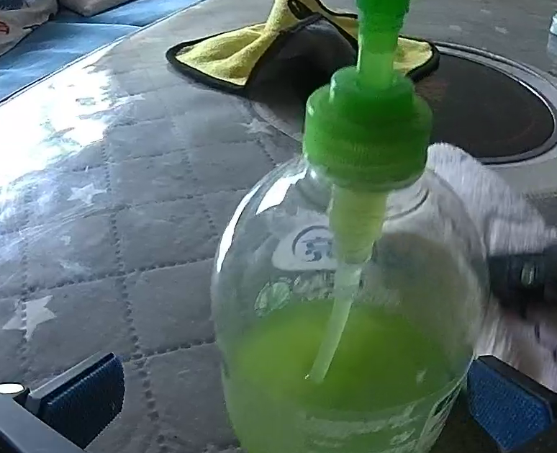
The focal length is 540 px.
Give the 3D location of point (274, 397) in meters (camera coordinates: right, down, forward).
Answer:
(-0.001, 0.046, 0.138)

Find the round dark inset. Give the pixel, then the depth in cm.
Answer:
[504,111], 44.0 cm

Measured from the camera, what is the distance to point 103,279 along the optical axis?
0.861 ft

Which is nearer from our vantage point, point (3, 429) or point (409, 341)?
point (3, 429)

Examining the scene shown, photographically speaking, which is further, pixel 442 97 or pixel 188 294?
pixel 442 97

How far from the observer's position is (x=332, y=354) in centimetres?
12.9

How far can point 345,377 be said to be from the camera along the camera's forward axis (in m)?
0.130

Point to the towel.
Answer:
(496,212)

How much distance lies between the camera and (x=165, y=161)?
35.2 cm

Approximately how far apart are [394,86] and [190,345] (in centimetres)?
16.0

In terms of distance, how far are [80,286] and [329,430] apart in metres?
0.168

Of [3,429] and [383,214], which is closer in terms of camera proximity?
[3,429]

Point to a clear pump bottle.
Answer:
[345,348]

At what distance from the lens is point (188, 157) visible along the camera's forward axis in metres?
0.355

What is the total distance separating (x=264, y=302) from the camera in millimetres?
134

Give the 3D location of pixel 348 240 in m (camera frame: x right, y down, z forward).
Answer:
(0.017, 0.003, 0.126)

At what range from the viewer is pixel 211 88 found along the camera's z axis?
17.52 inches

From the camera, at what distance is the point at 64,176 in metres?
0.337

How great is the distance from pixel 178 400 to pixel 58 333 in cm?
7.0

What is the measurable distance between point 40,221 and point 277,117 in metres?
0.193
